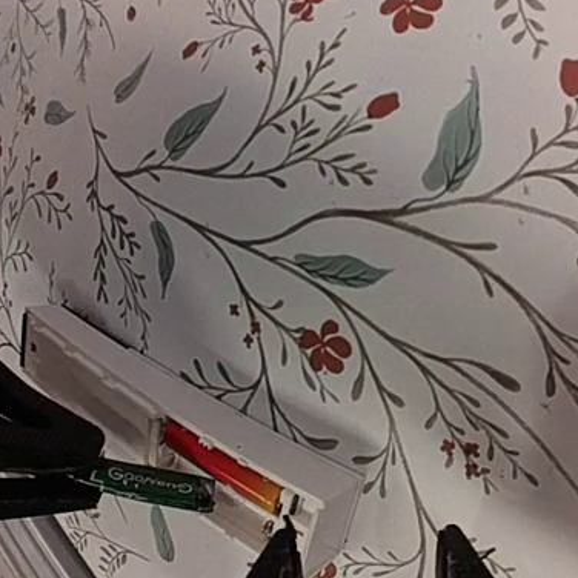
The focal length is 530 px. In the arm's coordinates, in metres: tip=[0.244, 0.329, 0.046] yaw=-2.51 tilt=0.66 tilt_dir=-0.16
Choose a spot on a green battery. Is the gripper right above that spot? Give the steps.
Green battery: pixel (143, 483)
Going straight down, the gripper lands at: (437, 482)
Offset right in the image: about -0.068 m
Offset up in the image: about -0.001 m
Image right, in the arm's axes = (cos(yaw), sin(yaw)) = (cos(-2.51), sin(-2.51)) = (-0.807, -0.590)
Image up, in the arm's axes = (-sin(yaw), cos(yaw)) = (0.590, -0.807)
Move = offset right * image right + offset up * image up = -0.068 * (-0.807, -0.590) + (-0.001) * (0.590, -0.807) = (0.054, 0.041) m
New position = tip + move = (0.244, 0.329) + (0.054, 0.041) = (0.298, 0.370) m
Length of the move = sqrt(0.054^2 + 0.041^2) = 0.068 m
Lined up (within 0.02 m)? 0.068 >= 0.02, so no
